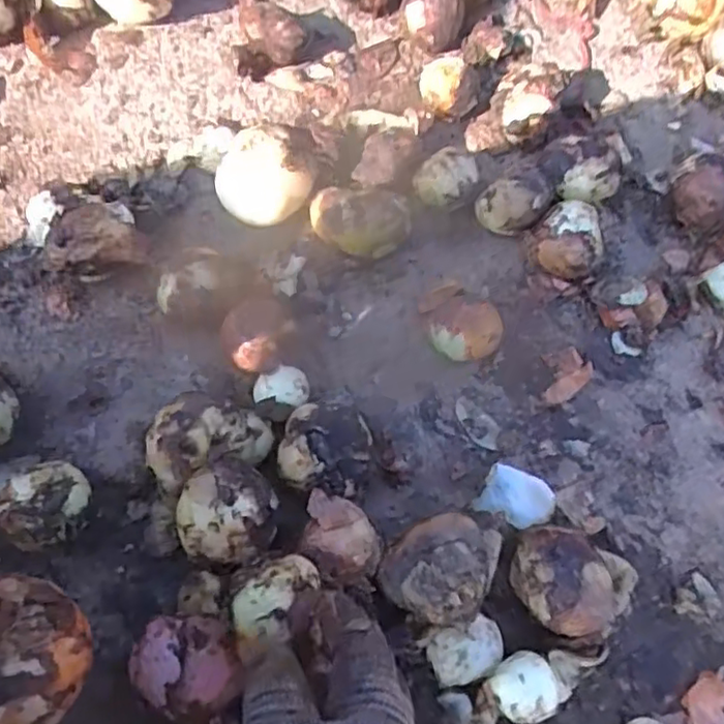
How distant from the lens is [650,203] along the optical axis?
0.605 meters

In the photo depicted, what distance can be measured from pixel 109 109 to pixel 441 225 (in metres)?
0.312

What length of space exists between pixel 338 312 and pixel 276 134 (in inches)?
5.74

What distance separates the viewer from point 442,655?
1.417 feet

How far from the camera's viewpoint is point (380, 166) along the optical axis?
0.569 metres

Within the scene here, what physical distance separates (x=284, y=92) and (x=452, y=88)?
15.2 cm

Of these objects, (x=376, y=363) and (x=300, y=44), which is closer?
(x=376, y=363)

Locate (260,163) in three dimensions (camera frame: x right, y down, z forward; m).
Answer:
(-0.078, -0.153, 0.532)

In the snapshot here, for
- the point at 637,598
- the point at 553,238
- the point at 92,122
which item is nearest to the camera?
the point at 637,598

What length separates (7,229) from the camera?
0.555m

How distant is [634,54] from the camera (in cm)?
69.4

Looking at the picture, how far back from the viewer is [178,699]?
389 millimetres

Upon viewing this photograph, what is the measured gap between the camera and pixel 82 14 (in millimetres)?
629

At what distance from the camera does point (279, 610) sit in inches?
14.92

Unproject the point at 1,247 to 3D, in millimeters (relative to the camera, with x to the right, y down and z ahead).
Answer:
(-287, -91, 551)

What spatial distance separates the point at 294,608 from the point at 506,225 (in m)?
0.340

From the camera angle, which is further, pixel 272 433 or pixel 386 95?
pixel 386 95

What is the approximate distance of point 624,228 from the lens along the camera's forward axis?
0.600m

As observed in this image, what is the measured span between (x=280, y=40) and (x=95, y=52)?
6.77 inches

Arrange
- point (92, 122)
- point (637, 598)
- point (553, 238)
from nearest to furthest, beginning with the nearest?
point (637, 598) → point (553, 238) → point (92, 122)

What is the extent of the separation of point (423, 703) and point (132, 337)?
0.335 meters

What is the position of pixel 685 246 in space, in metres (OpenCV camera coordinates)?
(0.274, -0.098, 0.586)
